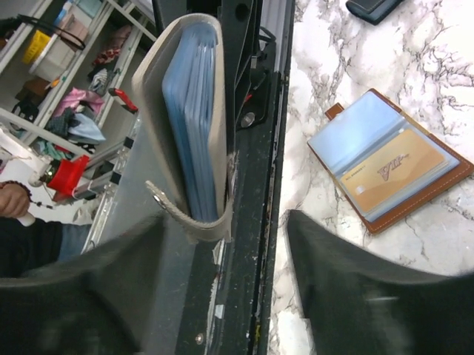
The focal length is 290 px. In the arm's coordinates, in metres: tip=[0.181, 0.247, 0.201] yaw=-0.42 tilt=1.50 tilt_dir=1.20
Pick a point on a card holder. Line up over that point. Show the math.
Card holder: at (147, 80)
Going straight down, the gripper lands at: (227, 217)
Error right in the image ≈ 0.026 m (as if seen from straight overhead; perspective puts the point's pixel left of the landing spot)
Error up in the image ≈ 0.015 m
Image right, in the arm's axes = (cos(yaw), sin(yaw)) = (cos(-0.42), sin(-0.42)) = (0.913, -0.408)
Image up, in the arm's axes = (-sin(yaw), cos(yaw)) = (0.408, 0.913)
Move = error right × image right + error up × image up = 0.026 × (0.913, -0.408) + 0.015 × (0.408, 0.913) = (0.030, 0.003) m
New position = tip + move = (0.181, 0.247) + (0.030, 0.003) = (0.211, 0.250) m
Distance to move = √(0.030² + 0.003²) = 0.030 m
Lined up already (within 0.02 m)? 0.030 ≥ 0.02, so no
